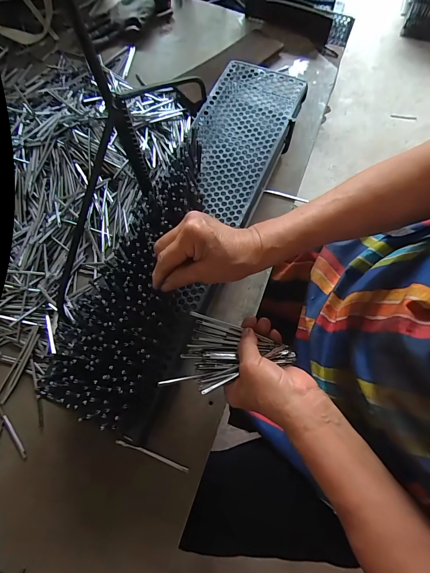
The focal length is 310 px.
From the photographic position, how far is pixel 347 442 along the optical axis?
0.280m

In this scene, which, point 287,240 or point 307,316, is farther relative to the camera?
point 307,316

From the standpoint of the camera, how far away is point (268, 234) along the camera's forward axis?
1.058 feet

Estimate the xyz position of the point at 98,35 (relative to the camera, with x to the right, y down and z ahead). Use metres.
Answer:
(-0.251, -0.542, 0.659)

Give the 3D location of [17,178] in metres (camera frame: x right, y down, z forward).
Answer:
(-0.345, -0.189, 0.533)

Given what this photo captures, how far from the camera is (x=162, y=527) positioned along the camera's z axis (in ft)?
1.331

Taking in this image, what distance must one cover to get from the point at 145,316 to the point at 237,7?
0.753m

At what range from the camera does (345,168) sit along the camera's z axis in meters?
1.147

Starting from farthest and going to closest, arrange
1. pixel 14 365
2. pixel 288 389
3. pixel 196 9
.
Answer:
pixel 196 9
pixel 14 365
pixel 288 389

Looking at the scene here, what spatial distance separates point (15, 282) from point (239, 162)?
39.9 centimetres

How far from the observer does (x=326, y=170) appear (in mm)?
1159

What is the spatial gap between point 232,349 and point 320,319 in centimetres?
15.9

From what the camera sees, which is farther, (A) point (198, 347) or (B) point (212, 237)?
(A) point (198, 347)

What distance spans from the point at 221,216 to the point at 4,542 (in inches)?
20.00

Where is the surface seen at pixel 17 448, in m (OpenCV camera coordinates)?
(-0.272, 0.223, 0.421)

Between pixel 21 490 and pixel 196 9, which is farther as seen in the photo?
pixel 196 9

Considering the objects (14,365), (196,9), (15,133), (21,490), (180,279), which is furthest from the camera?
(196,9)

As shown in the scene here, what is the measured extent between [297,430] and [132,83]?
0.700m

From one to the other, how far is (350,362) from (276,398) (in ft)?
0.352

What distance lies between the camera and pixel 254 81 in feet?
1.720

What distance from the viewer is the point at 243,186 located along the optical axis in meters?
0.462

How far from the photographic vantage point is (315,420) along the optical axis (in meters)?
0.282

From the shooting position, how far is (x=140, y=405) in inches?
13.72
